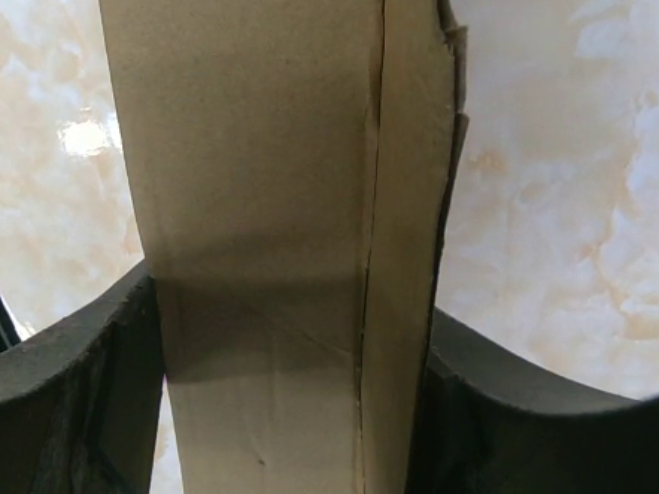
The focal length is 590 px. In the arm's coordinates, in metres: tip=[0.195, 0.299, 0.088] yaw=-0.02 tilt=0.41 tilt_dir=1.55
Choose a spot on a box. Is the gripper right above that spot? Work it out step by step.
Box: pixel (285, 39)
Where the gripper would land: (268, 269)
Offset right in the image ≈ 0.003 m
Offset up in the image ≈ 0.063 m
Image right, in the arm's axes = (cos(yaw), sin(yaw)) = (cos(-0.02), sin(-0.02)) = (1.000, -0.020)
Image up, in the arm's axes = (-sin(yaw), cos(yaw)) = (0.020, 1.000)
Move = offset right · image right + offset up · image up = 0.003 · (1.000, -0.020) + 0.063 · (0.020, 1.000) = (0.004, 0.063) m
Target = tip + move = (0.195, 0.299) + (0.004, 0.063) = (0.199, 0.362) m
Distance to move = √(0.004² + 0.063²) = 0.063 m
Lined up (within 0.02 m)? 0.063 ≥ 0.02, so no
